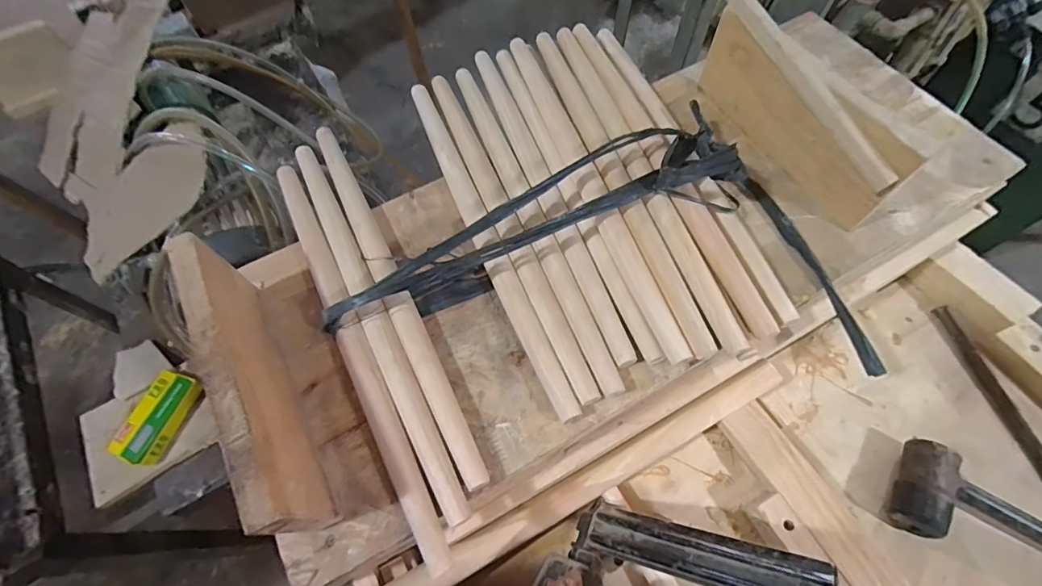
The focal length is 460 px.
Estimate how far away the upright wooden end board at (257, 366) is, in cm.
34.5
